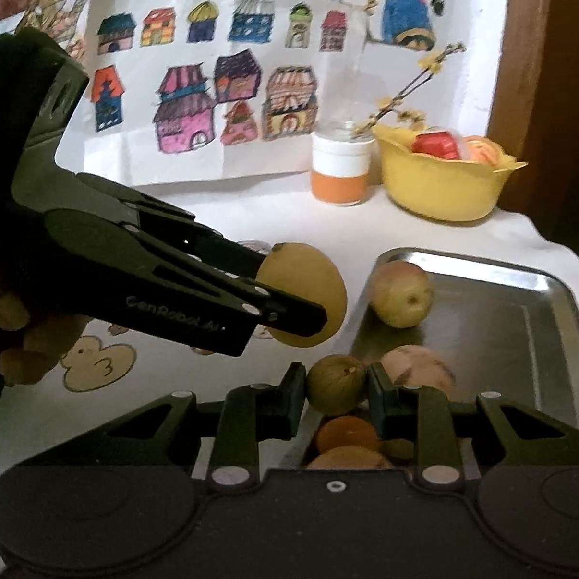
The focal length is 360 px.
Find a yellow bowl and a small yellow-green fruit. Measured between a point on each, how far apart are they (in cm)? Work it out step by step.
Yellow bowl: pixel (443, 186), depth: about 40.7 cm
Small yellow-green fruit: pixel (335, 390), depth: about 13.0 cm
Gap across the image: about 20.5 cm
Depth gap = 40.7 - 13.0 = 27.7 cm
Total distance = sqrt(gap across the image^2 + depth gap^2) = sqrt(20.5^2 + 27.7^2) = 34.5 cm
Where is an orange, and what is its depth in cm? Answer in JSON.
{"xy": [347, 435], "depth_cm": 17.1}
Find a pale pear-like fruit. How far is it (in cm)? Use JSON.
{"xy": [402, 294], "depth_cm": 25.3}
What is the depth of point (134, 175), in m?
0.376
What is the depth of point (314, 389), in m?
0.131
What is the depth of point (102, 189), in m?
0.157
